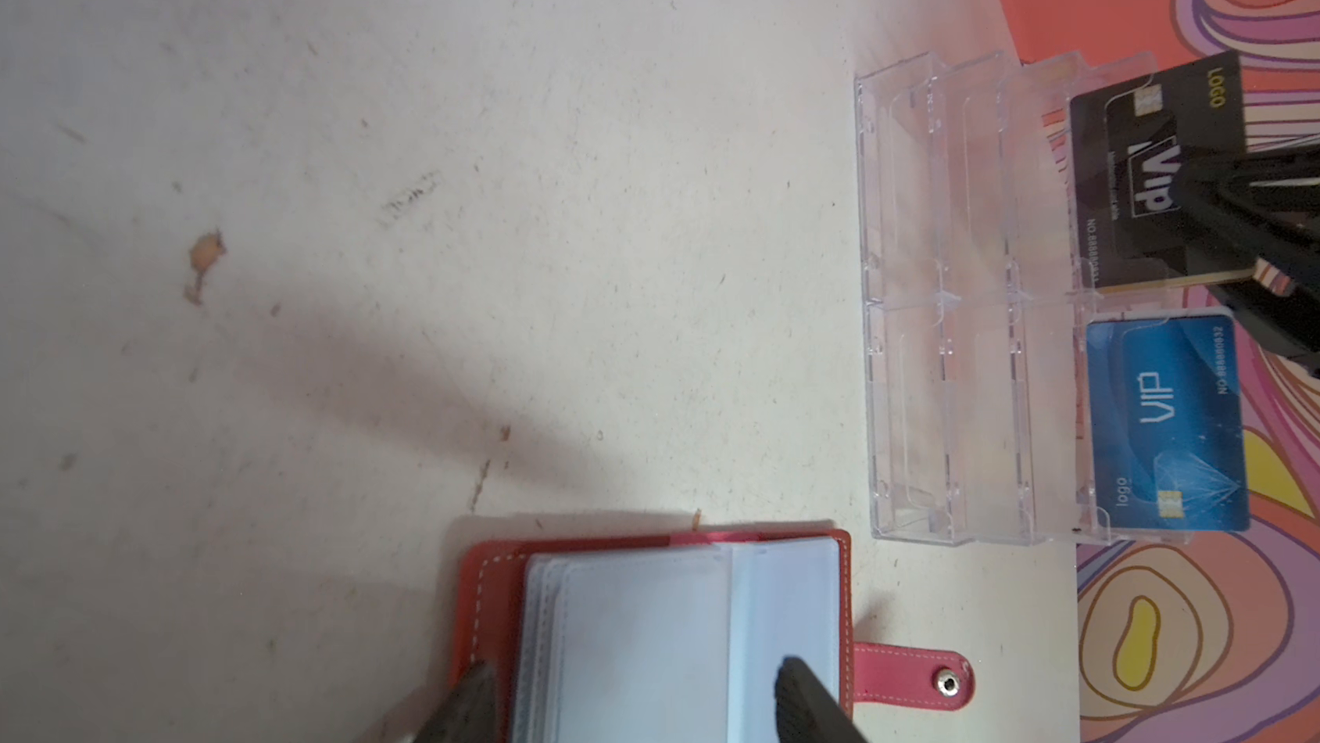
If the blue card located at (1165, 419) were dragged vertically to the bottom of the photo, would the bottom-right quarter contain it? Yes
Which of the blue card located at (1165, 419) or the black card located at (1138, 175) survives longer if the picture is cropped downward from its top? The blue card
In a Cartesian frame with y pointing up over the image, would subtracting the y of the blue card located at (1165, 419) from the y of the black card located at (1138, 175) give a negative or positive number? Positive
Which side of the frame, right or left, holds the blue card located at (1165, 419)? Right
